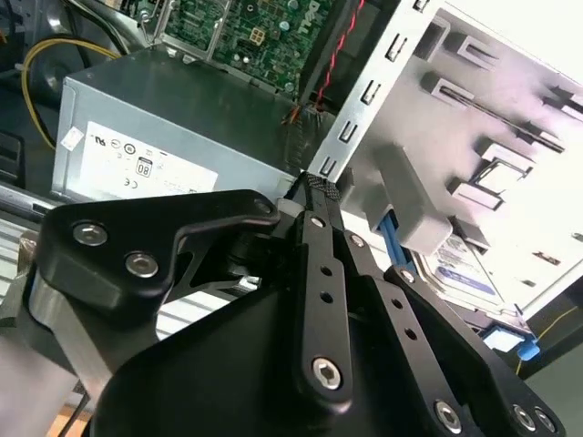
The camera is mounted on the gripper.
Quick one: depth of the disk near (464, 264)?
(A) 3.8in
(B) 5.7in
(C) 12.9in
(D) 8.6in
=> C
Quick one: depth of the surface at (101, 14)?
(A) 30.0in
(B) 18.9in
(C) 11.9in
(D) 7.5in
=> C
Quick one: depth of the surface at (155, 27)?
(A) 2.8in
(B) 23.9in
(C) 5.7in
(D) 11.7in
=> D
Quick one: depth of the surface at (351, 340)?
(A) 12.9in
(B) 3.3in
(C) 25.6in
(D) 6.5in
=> B
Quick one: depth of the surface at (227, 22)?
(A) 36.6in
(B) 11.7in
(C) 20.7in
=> B
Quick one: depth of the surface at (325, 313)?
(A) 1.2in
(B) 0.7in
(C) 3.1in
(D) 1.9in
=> C
